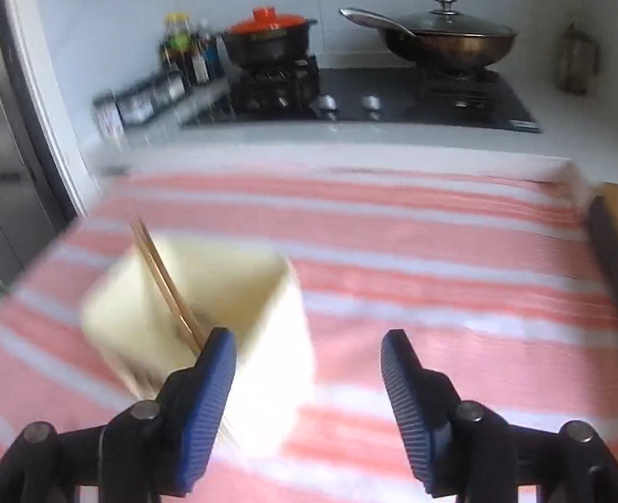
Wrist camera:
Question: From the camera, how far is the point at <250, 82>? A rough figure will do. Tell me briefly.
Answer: Close to 85 cm.

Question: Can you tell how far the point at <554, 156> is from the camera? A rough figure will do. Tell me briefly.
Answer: Estimated at 52 cm.

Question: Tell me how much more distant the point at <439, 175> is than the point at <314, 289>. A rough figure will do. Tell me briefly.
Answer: It's 15 cm deeper.

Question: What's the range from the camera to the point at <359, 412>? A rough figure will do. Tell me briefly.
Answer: Roughly 32 cm.

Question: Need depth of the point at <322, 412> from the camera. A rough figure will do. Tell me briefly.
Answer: Roughly 32 cm from the viewpoint.

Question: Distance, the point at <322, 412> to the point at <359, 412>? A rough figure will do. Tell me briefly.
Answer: About 3 cm, straight-line.

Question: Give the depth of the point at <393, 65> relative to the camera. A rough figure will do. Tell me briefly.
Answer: Estimated at 101 cm.

